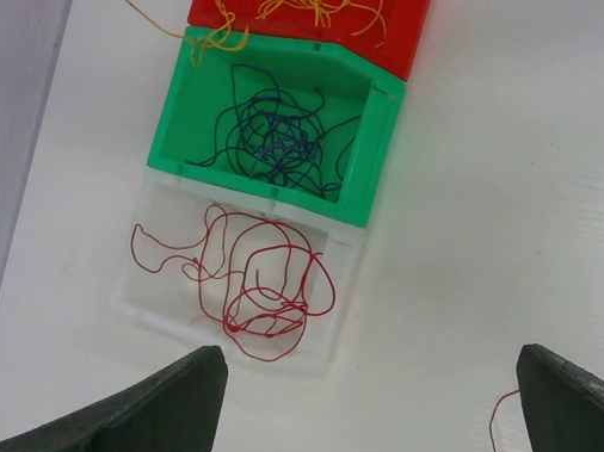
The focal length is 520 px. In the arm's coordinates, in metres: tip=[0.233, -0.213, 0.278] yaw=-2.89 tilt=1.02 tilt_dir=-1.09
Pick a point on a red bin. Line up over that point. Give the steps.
Red bin: at (388, 48)
Where the gripper would land: (494, 342)
Offset right in the image ≈ -0.067 m
Offset up in the image ≈ 0.226 m
Image right, in the arm's axes = (cos(yaw), sin(yaw)) = (cos(-2.89), sin(-2.89)) = (-0.969, -0.249)
Image up, in the arm's axes = (-sin(yaw), cos(yaw)) = (0.249, -0.969)
Move = offset right * image right + offset up * image up = -0.067 * (-0.969, -0.249) + 0.226 * (0.249, -0.969) = (0.121, -0.202) m
Goal = tip + move = (0.233, -0.213) + (0.121, -0.202) = (0.354, -0.415) m
Length of the move = sqrt(0.121^2 + (-0.202)^2) = 0.235 m
Already lined up (within 0.02 m)? 0.235 >= 0.02, so no
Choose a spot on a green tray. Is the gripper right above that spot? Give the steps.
Green tray: at (307, 64)
Where the gripper would land: (494, 342)
Offset right in the image ≈ -0.127 m
Offset up in the image ≈ 0.215 m
Image right, in the arm's axes = (cos(yaw), sin(yaw)) = (cos(-2.89), sin(-2.89)) = (-0.969, -0.249)
Image up, in the arm's axes = (-sin(yaw), cos(yaw)) = (0.249, -0.969)
Move = offset right * image right + offset up * image up = -0.127 * (-0.969, -0.249) + 0.215 * (0.249, -0.969) = (0.177, -0.177) m
Goal = tip + move = (0.233, -0.213) + (0.177, -0.177) = (0.410, -0.390) m
Length of the move = sqrt(0.177^2 + (-0.177)^2) = 0.250 m
Lined up (within 0.02 m)? 0.250 >= 0.02, so no
